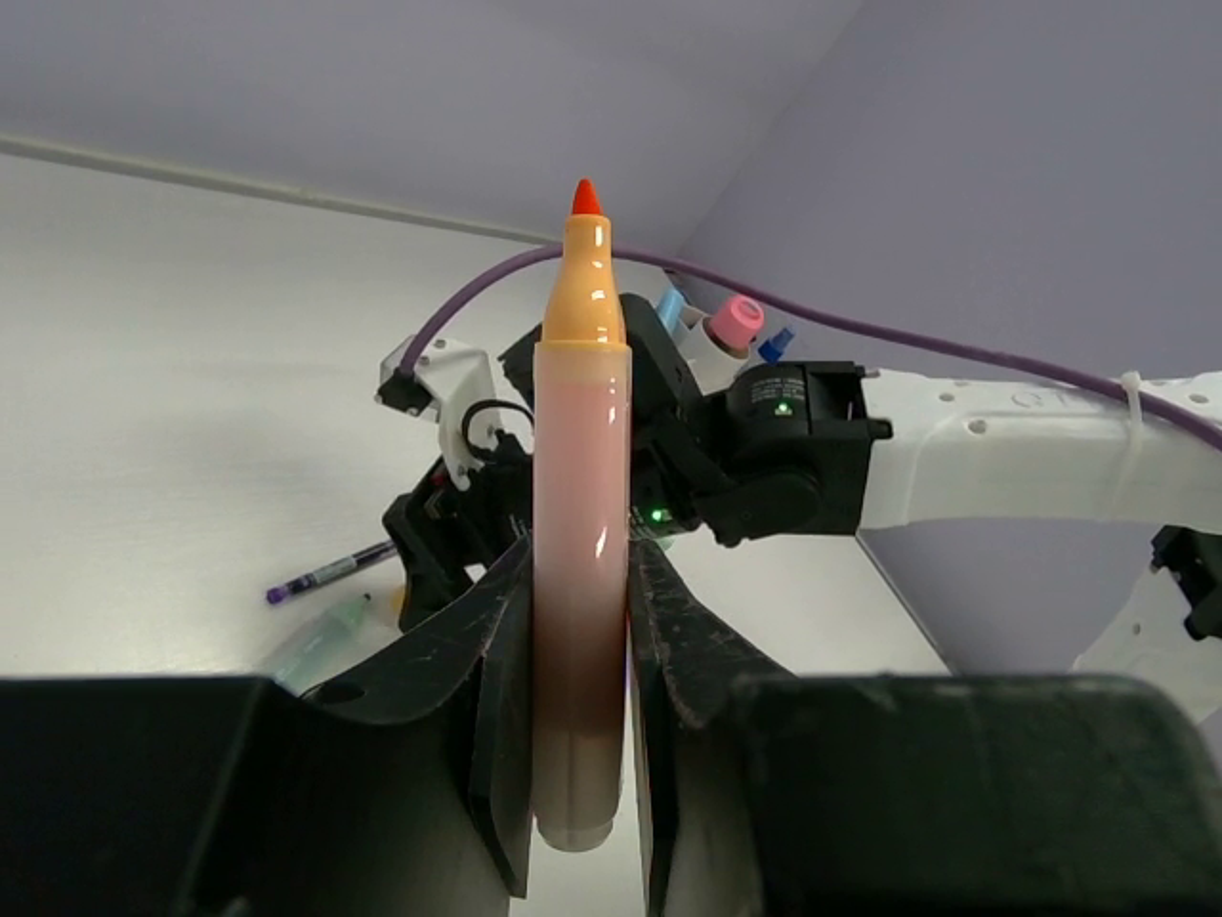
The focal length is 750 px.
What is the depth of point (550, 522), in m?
0.112
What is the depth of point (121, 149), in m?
0.639
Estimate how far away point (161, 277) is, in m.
0.552
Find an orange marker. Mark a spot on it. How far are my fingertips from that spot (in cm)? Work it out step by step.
Where the fingertips would meet: at (587, 550), depth ≈ 14.9 cm
Orange marker: at (583, 358), depth ≈ 10.9 cm
Forward = object depth − fingertip depth = 10.9 − 14.9 = -4.0 cm
Right of the fingertips ≈ 0.1 cm
Down from the fingertips ≈ -3.2 cm
Total distance = √(forward² + right² + down²) = √((-4.0)² + 0.1² + (-3.2)²) = 5.1 cm
